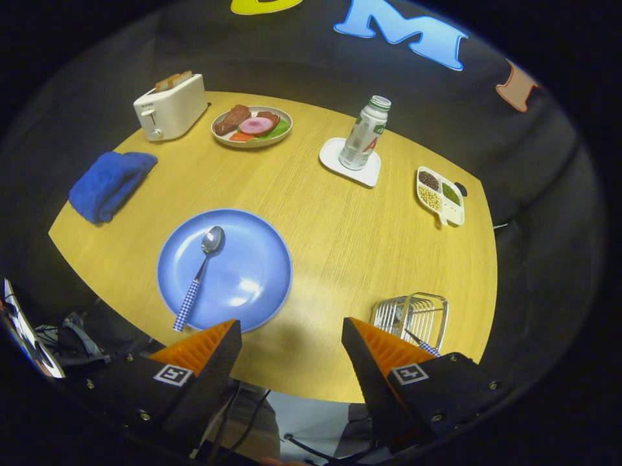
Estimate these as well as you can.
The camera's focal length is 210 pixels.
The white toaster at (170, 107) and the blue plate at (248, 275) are 440mm apart.
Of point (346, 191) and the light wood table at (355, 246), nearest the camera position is the light wood table at (355, 246).
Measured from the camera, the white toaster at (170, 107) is 286mm away.
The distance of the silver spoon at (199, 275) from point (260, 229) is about 121mm.
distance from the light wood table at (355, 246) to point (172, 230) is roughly 318mm
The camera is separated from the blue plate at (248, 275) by 286mm.
